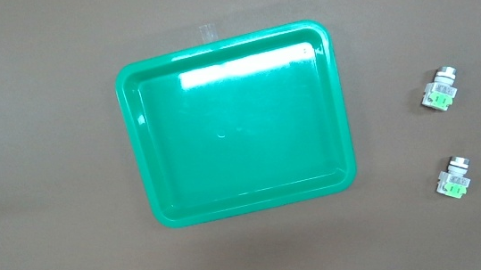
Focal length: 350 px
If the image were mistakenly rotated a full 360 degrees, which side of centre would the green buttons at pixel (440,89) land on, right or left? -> Right.
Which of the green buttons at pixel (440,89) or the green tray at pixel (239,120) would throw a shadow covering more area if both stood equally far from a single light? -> The green tray.
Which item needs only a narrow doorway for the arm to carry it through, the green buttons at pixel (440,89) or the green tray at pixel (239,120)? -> The green buttons.
